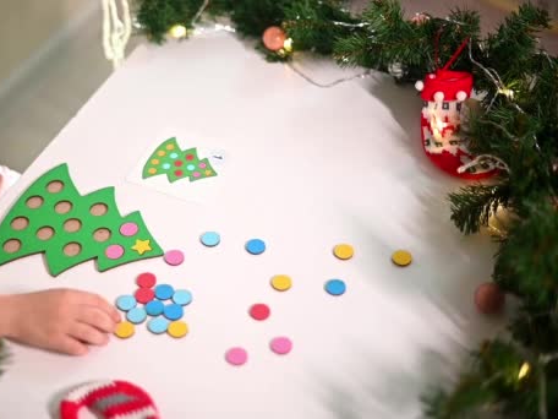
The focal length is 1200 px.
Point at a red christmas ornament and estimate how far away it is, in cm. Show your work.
Pixel: (448, 121)
Edge pixels: (439, 69), (458, 177)
Size in the image = √((458 − 439)² + (177 − 69)²) = 110 px
Actual size ≈ 12.8 cm
Depth = focal length × actual size / size in the image = 1200 × 12.8 / 110 = 139.6 cm
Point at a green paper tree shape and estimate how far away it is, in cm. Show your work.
Pixel: (70, 228)
Edge pixels: (3, 222), (154, 239)
Size in the image = √((154 − 3)² + (239 − 222)²) = 152 px
Actual size ≈ 17.7 cm
Depth = focal length × actual size / size in the image = 1200 × 17.7 / 152 = 139.7 cm
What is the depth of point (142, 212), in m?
1.412
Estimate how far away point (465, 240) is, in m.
1.340
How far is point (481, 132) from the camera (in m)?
1.372
